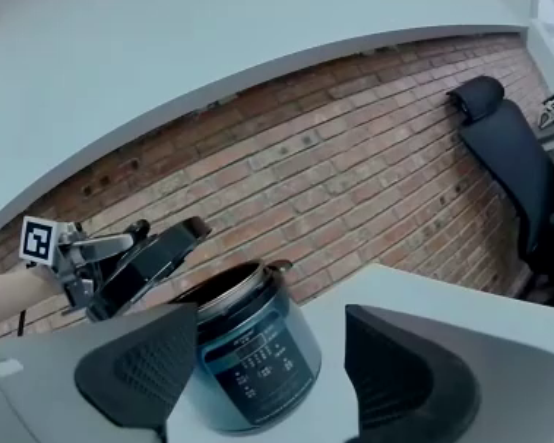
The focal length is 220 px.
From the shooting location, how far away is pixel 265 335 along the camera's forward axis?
264 millimetres

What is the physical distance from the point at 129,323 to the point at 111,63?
79.2cm

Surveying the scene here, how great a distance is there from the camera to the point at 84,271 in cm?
27.3

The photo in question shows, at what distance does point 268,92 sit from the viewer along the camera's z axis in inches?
25.98

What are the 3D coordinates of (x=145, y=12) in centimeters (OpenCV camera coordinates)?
(-44.3, -69.9, 48.2)

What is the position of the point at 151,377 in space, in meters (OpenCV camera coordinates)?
(-0.042, 0.055, 0.062)

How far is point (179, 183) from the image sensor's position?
0.62m

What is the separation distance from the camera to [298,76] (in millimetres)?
673

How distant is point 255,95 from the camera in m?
0.66

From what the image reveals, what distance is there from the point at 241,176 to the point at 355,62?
62.8cm

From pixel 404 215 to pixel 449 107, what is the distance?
559mm

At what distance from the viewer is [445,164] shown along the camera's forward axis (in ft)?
2.39

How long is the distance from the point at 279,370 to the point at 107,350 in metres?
0.27

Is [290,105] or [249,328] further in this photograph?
[290,105]

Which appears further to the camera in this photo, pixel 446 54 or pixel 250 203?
pixel 446 54

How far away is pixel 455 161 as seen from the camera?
0.74 metres

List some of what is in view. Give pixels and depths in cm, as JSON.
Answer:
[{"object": "rice cooker", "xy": [256, 358], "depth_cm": 25.0}]
